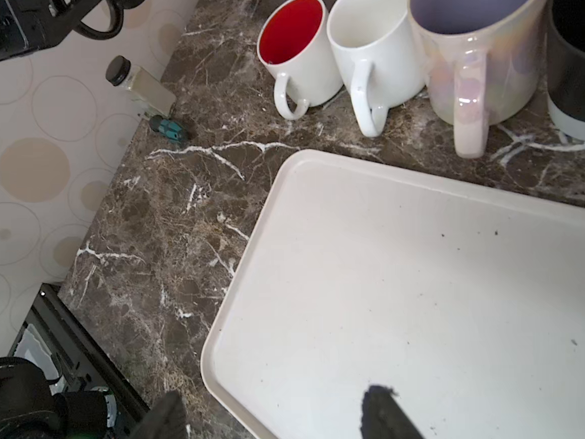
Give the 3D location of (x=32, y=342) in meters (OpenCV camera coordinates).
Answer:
(-0.452, 0.200, 0.565)

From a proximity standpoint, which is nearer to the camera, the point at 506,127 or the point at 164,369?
the point at 506,127

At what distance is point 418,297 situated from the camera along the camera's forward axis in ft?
0.971

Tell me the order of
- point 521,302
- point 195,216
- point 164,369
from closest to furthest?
point 521,302
point 164,369
point 195,216

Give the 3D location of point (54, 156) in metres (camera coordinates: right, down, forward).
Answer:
(-0.420, -0.105, 0.570)

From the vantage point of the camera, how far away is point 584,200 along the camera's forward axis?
26.4 cm

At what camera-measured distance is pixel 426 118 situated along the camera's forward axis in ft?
1.128

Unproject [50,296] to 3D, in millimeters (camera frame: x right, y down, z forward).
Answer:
(-434, 129, 583)

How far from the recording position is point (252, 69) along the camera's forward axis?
0.500 m

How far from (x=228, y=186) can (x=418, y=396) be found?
308 mm

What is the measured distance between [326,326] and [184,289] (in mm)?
203

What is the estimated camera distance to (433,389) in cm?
27.1

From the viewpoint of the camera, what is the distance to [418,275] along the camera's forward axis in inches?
11.84

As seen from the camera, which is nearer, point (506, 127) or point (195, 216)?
point (506, 127)

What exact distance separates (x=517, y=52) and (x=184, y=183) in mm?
414

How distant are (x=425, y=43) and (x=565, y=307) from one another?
0.199 m

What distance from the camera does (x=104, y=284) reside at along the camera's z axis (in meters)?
0.520

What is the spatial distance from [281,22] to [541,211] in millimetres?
311

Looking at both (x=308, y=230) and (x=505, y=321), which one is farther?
(x=308, y=230)

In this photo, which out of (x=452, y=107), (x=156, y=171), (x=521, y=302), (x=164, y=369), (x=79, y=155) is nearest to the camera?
(x=521, y=302)

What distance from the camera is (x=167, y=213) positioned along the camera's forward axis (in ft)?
1.625

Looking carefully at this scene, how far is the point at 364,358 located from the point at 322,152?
0.199 m

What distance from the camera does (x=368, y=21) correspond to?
0.346 meters
